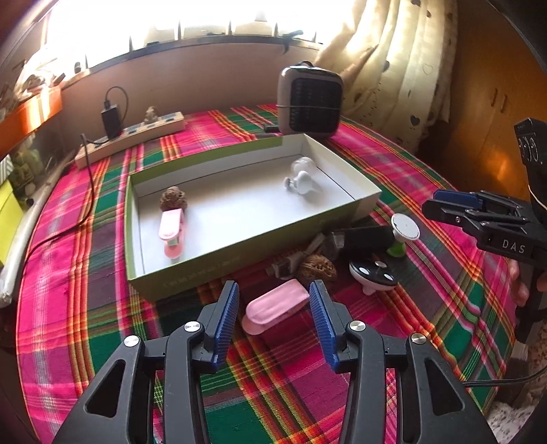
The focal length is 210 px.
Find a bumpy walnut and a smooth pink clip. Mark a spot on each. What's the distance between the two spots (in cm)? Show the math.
Bumpy walnut: at (316, 268), depth ≈ 14.6 cm
Smooth pink clip: at (277, 306), depth ≈ 12.5 cm
Difference across the image ≈ 3.5 cm
Depth difference = 14.6 - 12.5 = 2.1 cm
Distance = sqrt(difference across the image^2 + depth difference^2) = sqrt(3.5^2 + 2.1^2) = 4.1 cm
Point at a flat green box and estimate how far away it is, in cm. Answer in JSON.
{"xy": [219, 266], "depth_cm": 14.7}
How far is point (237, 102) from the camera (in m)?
0.528
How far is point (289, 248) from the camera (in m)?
0.179
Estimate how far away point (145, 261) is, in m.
0.160
